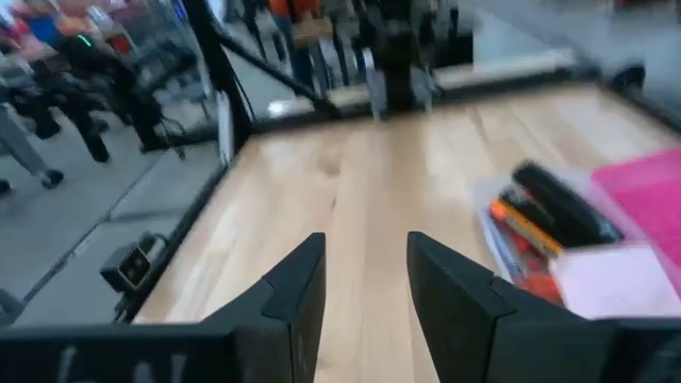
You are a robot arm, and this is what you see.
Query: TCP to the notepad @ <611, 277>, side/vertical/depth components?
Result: right by 226 mm, down by 117 mm, forward by 153 mm
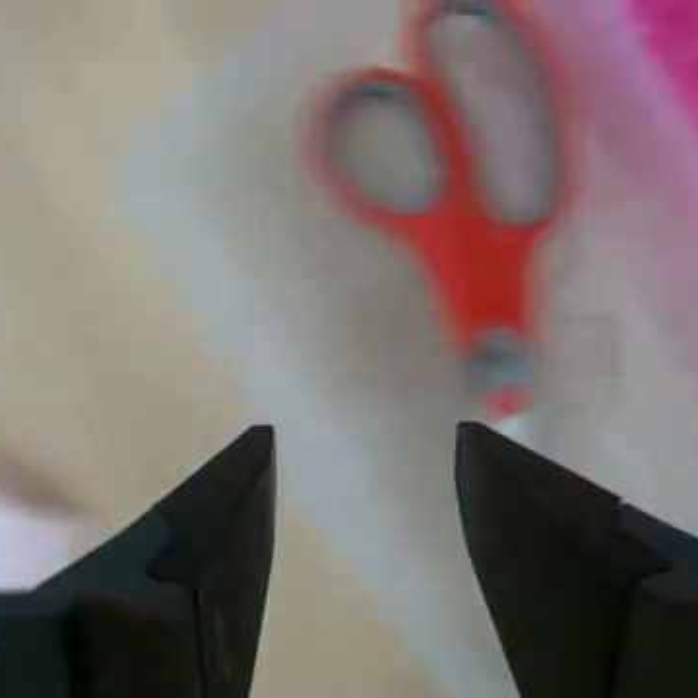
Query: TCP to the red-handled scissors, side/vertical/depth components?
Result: right by 37 mm, up by 30 mm, forward by 95 mm
